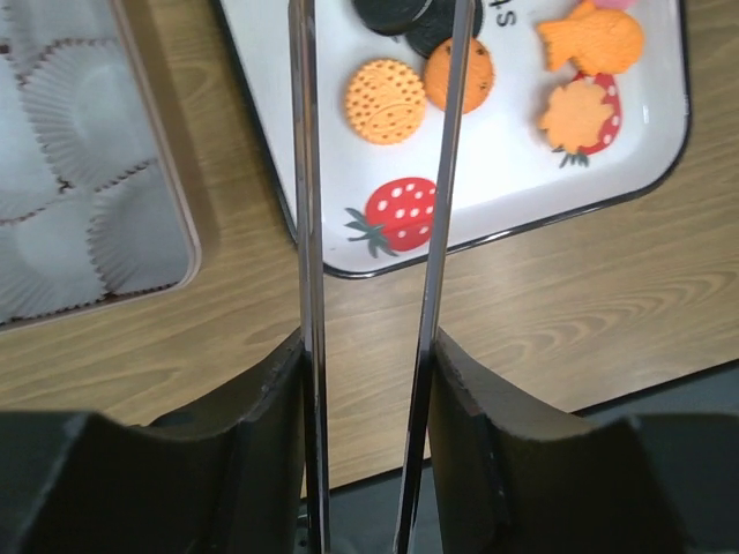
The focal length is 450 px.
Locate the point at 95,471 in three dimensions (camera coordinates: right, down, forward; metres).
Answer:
(-0.025, 0.017, 0.040)

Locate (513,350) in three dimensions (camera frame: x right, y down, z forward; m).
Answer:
(0.103, 0.052, 0.332)

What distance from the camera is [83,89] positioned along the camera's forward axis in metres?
0.25

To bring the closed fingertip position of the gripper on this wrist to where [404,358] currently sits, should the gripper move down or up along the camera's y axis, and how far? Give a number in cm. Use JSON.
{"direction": "down", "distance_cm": 3.8}

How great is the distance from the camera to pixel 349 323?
31.0 cm

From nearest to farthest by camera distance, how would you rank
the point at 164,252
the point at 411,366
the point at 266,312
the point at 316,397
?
the point at 316,397 < the point at 164,252 < the point at 266,312 < the point at 411,366

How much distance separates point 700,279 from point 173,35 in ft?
1.29

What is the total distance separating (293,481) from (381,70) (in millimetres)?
225

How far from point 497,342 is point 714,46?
24.0cm

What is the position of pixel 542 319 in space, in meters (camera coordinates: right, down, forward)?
(0.123, 0.028, 0.328)

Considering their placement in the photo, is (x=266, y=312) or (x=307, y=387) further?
(x=266, y=312)

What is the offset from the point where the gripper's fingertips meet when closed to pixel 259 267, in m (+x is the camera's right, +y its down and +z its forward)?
(-0.072, -0.026, 0.142)

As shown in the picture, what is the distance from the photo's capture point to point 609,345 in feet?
1.12

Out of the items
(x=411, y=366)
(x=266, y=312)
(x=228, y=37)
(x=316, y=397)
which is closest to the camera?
(x=316, y=397)

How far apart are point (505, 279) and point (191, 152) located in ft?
0.72

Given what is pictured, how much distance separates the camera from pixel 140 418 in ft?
1.01

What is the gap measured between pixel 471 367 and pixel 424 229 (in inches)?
7.73

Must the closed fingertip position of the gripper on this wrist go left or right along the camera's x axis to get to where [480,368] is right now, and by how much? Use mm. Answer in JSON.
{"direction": "right", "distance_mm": 26}

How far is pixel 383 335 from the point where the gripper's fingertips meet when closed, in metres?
0.17

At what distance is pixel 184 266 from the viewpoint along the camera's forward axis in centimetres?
27.3

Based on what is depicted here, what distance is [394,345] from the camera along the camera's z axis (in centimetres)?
31.9

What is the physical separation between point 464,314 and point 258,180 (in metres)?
0.17

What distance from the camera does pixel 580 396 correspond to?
1.150 feet

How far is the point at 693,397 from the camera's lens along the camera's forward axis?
36.2 centimetres

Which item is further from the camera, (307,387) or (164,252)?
(164,252)

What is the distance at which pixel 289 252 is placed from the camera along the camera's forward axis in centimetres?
29.1
